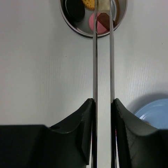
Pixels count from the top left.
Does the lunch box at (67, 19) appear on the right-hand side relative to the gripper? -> no
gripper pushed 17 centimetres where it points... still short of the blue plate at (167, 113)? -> no
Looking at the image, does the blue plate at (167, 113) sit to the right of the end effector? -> yes
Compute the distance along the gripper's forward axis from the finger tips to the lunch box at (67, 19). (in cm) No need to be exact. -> 17 centimetres
